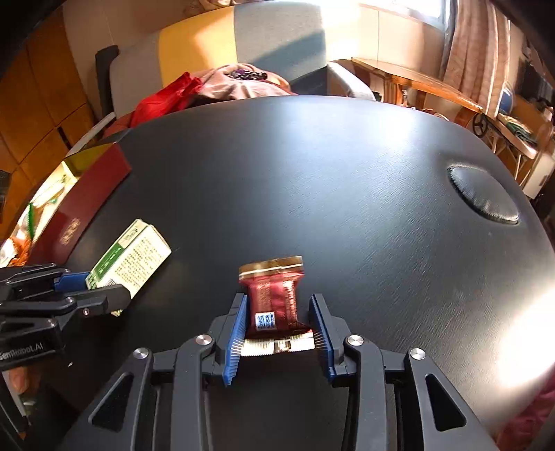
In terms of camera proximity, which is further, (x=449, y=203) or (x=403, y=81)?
(x=403, y=81)

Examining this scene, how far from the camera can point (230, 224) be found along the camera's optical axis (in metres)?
0.179

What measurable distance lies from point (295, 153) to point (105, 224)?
247 millimetres

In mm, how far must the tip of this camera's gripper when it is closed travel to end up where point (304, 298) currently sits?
20

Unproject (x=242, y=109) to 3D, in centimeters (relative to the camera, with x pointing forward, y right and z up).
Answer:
(33.6, -6.3, 24.8)

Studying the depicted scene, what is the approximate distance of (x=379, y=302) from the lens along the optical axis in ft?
0.431

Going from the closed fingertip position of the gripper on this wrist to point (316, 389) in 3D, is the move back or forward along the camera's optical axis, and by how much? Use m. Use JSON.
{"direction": "back", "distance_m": 0.025}

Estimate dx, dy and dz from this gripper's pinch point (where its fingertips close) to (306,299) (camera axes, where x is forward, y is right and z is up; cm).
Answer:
(0.9, 1.9, -0.1)

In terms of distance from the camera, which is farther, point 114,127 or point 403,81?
point 114,127

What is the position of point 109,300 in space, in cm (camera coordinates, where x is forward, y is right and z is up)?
(10.9, -11.4, -3.9)

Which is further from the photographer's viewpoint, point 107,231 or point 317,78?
point 317,78

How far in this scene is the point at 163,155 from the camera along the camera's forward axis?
268 mm

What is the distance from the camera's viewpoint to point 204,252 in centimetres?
16.5

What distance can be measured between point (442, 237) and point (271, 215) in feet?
0.531

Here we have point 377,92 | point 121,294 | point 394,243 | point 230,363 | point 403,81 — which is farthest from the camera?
point 377,92

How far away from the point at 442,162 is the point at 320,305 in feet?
0.946

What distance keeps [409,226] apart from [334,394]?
0.493 ft

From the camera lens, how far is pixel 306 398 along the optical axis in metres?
0.102

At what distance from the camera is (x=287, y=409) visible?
9.8cm

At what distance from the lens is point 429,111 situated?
2.227ft

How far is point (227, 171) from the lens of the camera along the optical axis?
22.4 cm

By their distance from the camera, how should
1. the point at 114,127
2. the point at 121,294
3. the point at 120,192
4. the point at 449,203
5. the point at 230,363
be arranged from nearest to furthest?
the point at 230,363, the point at 121,294, the point at 449,203, the point at 120,192, the point at 114,127

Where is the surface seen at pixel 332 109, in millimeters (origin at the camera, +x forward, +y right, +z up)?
(312, 98, 234)

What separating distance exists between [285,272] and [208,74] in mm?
704

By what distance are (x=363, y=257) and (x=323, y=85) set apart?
894 millimetres

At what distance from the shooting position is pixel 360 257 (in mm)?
152

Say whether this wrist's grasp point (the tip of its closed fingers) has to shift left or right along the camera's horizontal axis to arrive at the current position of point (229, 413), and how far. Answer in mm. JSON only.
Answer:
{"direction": "left", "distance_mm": 30}
